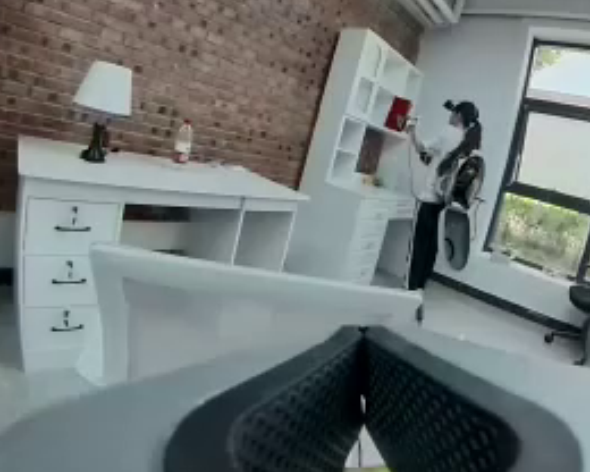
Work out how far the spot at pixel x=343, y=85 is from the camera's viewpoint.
approx. 2.253 m

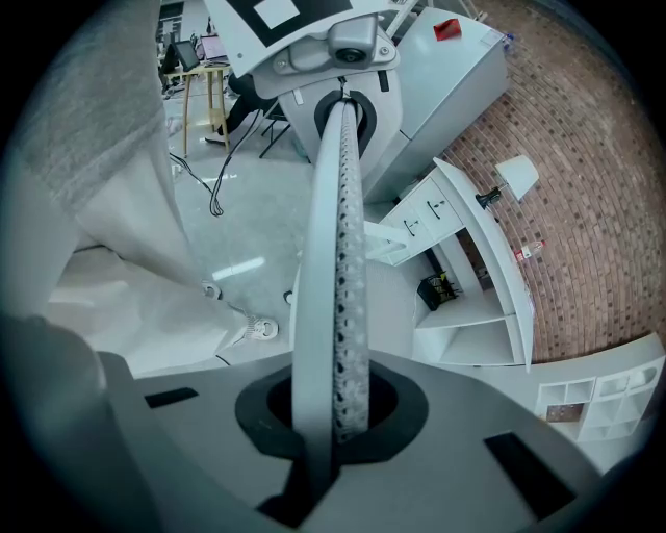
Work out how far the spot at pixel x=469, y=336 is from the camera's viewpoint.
approx. 0.962 m

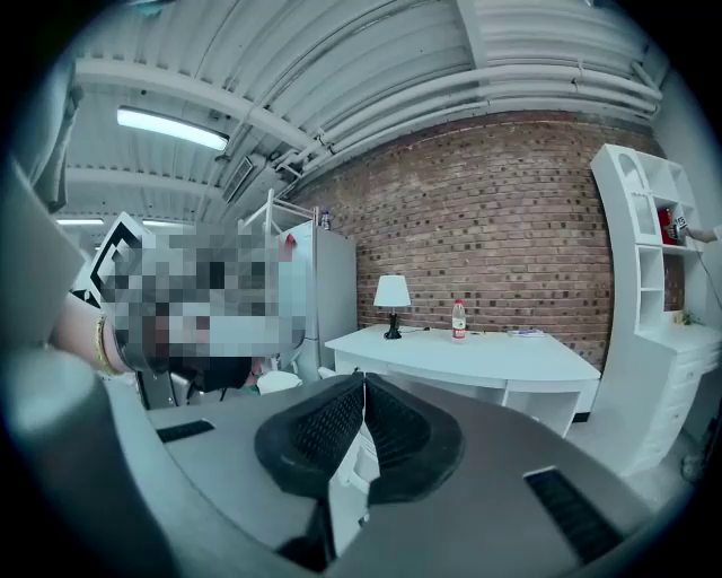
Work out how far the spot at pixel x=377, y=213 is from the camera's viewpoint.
approx. 1.507 m

